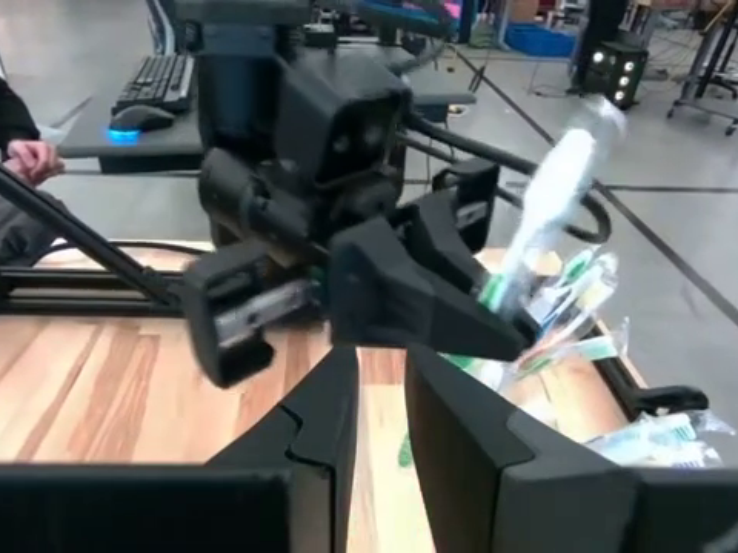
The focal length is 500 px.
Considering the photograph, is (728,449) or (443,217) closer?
(443,217)

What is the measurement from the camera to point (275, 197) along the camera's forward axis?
241mm

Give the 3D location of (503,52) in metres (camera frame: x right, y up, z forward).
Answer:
(1.531, 2.570, 5.850)

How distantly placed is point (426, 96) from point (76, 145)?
667 millimetres

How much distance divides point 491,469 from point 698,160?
441.6 centimetres

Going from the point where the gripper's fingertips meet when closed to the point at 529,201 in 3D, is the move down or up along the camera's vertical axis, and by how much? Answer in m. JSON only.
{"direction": "up", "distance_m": 0.044}

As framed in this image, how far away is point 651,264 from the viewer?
2516 millimetres

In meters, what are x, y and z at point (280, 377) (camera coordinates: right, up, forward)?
(-0.097, -0.110, 0.539)

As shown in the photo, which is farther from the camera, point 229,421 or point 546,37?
point 546,37

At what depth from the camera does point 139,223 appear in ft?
7.955

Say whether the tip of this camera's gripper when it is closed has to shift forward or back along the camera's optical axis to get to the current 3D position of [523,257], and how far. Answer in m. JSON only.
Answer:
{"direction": "forward", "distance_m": 0.066}

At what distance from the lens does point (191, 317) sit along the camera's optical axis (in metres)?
0.179

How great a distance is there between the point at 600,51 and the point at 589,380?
474.7 cm

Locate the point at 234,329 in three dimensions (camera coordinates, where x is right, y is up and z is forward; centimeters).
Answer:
(-5.0, -2.0, 18.3)

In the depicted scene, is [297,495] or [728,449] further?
[728,449]

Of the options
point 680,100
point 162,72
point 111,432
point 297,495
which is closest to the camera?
point 297,495

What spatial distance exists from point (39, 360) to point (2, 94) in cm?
92.0

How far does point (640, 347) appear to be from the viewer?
2.003 metres

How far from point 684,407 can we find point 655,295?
202.7 cm

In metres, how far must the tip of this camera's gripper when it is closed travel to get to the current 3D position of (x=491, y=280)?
0.094

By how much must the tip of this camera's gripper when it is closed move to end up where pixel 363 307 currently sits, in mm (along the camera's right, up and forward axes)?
(-5, 6, 100)

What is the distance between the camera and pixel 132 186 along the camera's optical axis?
2780 millimetres

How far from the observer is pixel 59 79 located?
12.065 ft

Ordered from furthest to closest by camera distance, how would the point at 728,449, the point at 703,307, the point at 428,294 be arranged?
the point at 703,307, the point at 728,449, the point at 428,294

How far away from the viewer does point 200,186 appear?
27.9 centimetres

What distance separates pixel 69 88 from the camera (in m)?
3.536

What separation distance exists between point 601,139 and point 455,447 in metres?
0.124
